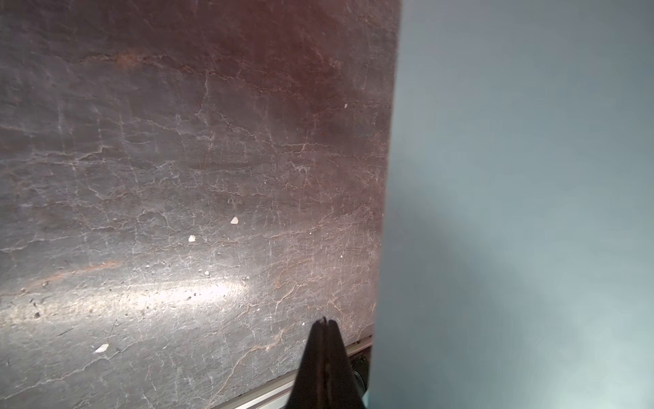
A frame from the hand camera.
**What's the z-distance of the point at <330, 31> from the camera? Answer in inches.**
around 13.1 in

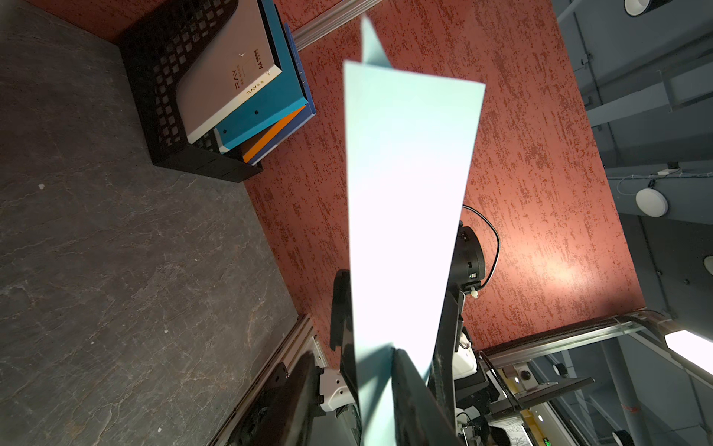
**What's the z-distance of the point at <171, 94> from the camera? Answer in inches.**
around 19.2 in

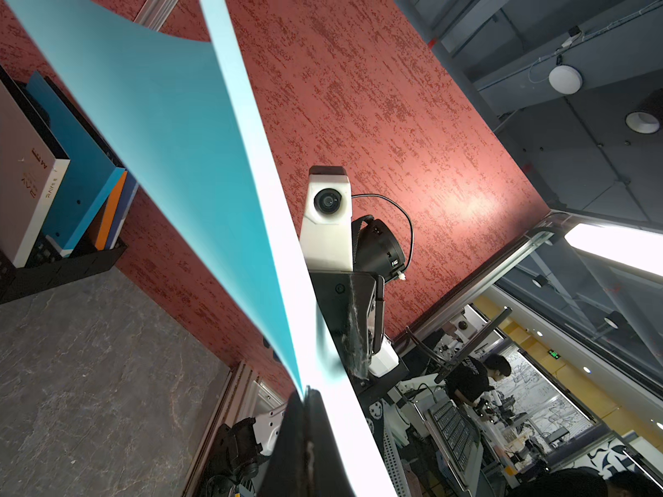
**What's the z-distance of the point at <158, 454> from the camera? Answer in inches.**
around 20.2 in

